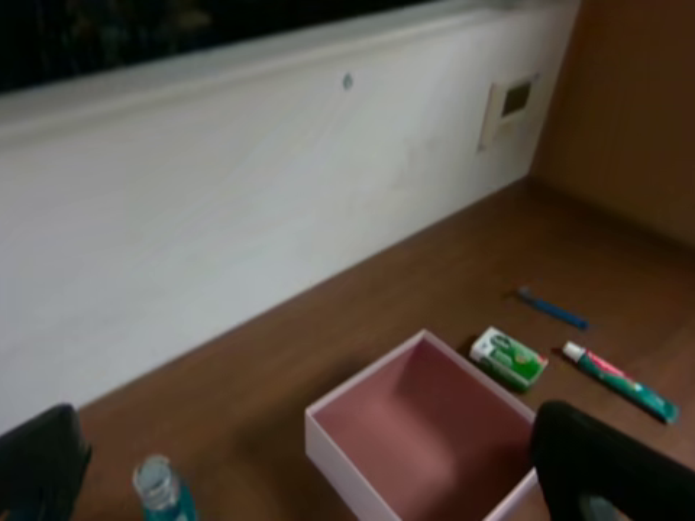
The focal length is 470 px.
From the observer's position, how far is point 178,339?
0.659 metres

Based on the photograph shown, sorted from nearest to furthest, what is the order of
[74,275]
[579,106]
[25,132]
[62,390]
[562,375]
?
[25,132], [74,275], [62,390], [562,375], [579,106]

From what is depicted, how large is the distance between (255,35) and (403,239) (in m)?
0.488

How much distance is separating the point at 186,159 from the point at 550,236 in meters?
0.704

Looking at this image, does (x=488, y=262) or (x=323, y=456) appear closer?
(x=323, y=456)

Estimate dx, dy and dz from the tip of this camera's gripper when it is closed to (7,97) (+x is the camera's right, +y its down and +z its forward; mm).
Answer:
(-297, -180, 302)

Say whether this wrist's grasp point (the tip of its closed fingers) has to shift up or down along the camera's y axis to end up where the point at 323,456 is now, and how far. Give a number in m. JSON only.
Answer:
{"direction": "down", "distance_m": 0.185}

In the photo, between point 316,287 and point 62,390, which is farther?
point 316,287

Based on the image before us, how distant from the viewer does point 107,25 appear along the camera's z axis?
1.356 ft

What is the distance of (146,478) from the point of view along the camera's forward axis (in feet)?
1.199

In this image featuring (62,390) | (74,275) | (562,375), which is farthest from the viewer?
(562,375)

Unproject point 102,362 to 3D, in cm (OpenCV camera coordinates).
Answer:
(-32.2, 13.4, 59.1)

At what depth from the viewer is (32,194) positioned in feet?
1.417

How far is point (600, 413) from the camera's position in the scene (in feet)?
2.063

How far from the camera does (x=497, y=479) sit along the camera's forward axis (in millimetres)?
553

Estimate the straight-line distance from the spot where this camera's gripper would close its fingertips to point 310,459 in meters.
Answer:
0.511

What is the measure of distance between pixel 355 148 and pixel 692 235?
68.1 cm

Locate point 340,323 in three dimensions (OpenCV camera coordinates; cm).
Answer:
(-1.2, 9.8, 73.7)

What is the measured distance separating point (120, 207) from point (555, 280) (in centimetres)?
69.4

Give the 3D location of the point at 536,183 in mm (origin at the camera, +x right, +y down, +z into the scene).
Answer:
(421, -174, 1086)

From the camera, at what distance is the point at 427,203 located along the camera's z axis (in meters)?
0.897

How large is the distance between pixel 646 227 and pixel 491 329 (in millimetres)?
487

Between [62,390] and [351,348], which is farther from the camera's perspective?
[351,348]

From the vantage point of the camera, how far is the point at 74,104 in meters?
0.420

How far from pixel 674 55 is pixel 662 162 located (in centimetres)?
18.6

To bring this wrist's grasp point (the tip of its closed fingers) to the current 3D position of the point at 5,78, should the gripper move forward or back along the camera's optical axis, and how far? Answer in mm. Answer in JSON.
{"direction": "forward", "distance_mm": 285}

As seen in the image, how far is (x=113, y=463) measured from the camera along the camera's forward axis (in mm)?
545
